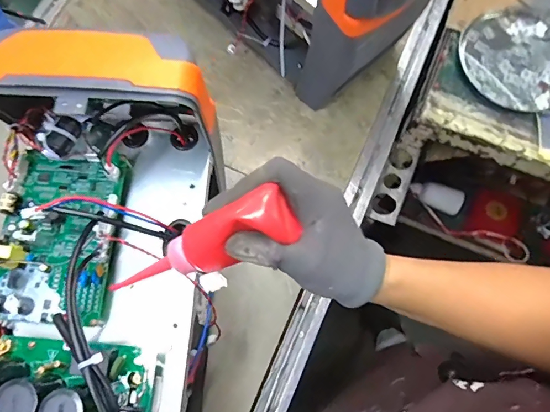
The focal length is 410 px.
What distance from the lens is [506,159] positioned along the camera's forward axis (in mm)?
689

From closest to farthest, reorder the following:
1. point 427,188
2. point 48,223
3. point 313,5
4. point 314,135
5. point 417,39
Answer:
point 48,223, point 313,5, point 314,135, point 417,39, point 427,188

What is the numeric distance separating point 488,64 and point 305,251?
23.86 inches

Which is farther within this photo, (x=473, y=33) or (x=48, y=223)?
(x=473, y=33)

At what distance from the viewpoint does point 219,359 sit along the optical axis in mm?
569

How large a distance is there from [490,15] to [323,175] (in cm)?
41.7

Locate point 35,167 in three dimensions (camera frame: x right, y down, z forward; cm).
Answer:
(-24.3, -4.0, 40.2)

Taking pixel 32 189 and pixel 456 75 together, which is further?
pixel 456 75

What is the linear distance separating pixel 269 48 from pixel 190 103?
0.42 m

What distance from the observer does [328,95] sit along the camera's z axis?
688 mm

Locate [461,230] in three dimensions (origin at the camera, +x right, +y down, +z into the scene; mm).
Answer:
(453, 60, 1046)

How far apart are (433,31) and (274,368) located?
25.11 inches

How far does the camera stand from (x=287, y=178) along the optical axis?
11.48 inches

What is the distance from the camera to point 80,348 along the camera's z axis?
0.968ft

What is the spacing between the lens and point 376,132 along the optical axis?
0.70 meters

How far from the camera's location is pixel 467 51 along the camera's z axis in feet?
2.35

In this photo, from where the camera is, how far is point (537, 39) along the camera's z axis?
73.3cm

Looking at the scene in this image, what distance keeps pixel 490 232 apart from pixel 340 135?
55.6 cm

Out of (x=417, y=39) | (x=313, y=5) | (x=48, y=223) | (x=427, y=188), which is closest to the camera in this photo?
(x=48, y=223)

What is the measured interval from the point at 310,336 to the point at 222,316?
0.13m

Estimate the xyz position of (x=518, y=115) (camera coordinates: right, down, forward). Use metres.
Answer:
(0.387, -0.145, 0.691)

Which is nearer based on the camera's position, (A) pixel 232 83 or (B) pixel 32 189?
(B) pixel 32 189

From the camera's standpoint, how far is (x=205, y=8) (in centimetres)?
73.8
